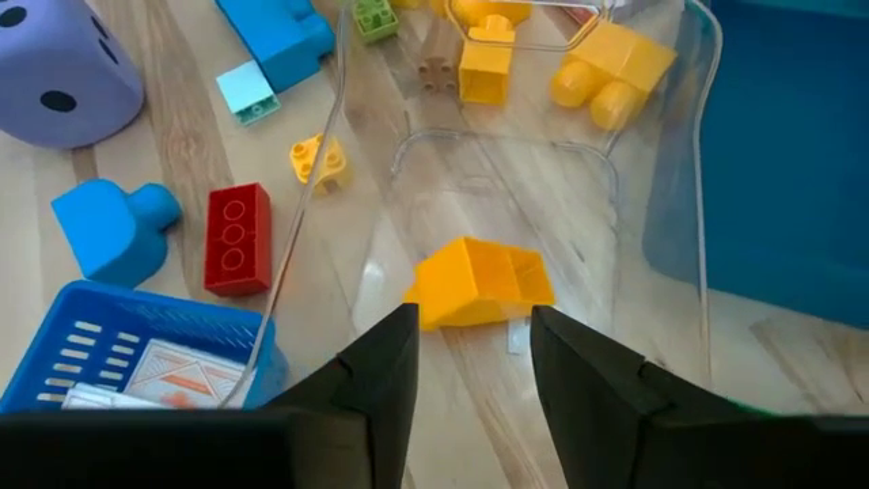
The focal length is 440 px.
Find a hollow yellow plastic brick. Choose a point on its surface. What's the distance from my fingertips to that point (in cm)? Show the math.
Where the fingertips would meet: at (477, 324), depth ~ 10.9 cm
Hollow yellow plastic brick: at (481, 285), depth ~ 20.1 cm
Forward = object depth - fingertip depth = 20.1 - 10.9 = 9.2 cm
Right of the fingertips ~ 1.1 cm
Down from the fingertips ~ -0.2 cm
Straight-line distance = sqrt(forward**2 + right**2 + down**2) = sqrt(9.2**2 + 1.1**2 + (-0.2)**2) = 9.3 cm
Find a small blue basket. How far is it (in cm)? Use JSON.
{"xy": [103, 321], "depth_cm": 22.9}
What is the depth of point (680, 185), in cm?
24.3
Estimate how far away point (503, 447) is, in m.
0.226
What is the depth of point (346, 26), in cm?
35.3
